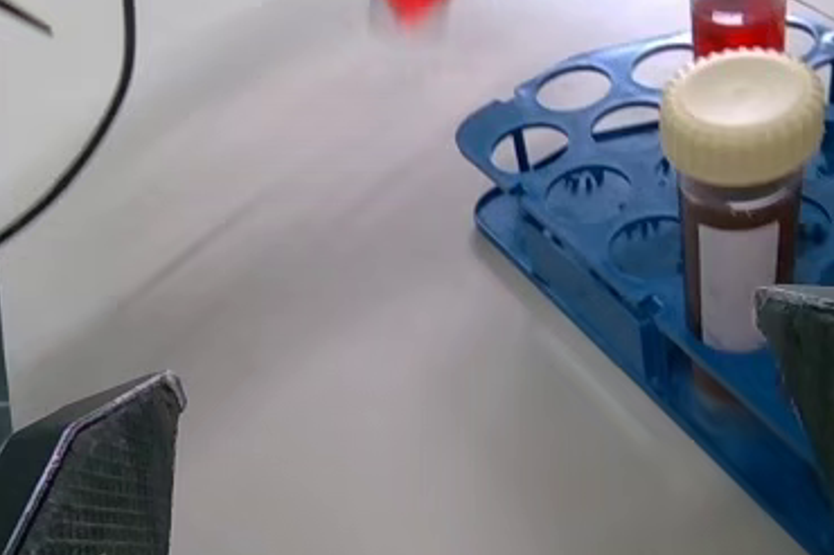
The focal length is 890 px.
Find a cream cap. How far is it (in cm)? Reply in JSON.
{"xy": [744, 116], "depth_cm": 18.9}
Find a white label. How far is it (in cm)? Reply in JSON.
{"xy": [738, 258], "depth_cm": 21.2}
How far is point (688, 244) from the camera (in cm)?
21.9
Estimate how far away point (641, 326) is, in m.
0.265
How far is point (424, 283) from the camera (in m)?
0.348
